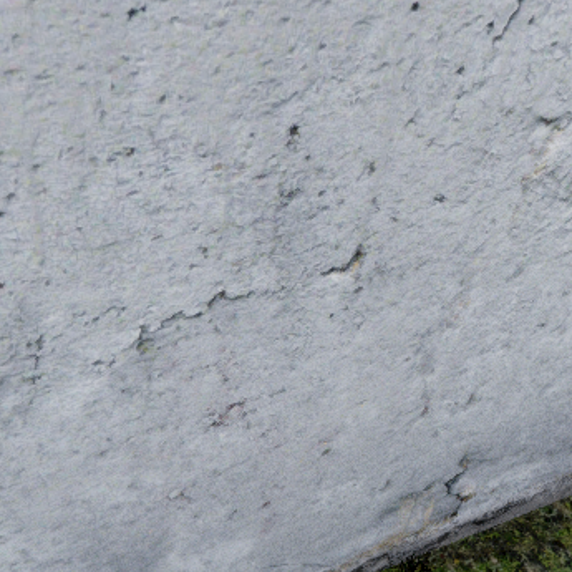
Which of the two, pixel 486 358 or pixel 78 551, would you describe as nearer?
pixel 78 551

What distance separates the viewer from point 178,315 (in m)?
2.03

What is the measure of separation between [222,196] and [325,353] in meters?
1.10

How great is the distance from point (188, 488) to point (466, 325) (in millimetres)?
1709

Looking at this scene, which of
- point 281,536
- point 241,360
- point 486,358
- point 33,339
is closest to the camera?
point 33,339

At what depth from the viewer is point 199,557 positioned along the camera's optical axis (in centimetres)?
336

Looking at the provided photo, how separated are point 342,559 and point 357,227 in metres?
3.24

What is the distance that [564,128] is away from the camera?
2.32m

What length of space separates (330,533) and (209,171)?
3140 mm

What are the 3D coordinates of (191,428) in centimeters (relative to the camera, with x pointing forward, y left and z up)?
(251, 46, -67)

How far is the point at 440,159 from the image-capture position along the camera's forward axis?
2125 millimetres

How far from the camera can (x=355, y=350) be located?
268 cm

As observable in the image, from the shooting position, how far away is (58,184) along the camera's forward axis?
4.93 feet

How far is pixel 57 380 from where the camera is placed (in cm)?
197

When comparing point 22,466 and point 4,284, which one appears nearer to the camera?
point 4,284

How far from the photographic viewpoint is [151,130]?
1.53 metres

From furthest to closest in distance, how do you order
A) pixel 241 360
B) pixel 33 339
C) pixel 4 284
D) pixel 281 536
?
pixel 281 536, pixel 241 360, pixel 33 339, pixel 4 284

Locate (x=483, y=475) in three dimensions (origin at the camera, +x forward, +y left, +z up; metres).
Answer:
(4.45, -1.51, -1.47)

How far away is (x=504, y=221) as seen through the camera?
254cm

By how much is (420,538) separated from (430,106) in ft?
13.1

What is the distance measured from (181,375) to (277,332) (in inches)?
17.9

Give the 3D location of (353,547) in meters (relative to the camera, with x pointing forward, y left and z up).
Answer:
(4.31, -0.49, -2.02)

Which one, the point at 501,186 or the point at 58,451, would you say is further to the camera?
the point at 501,186
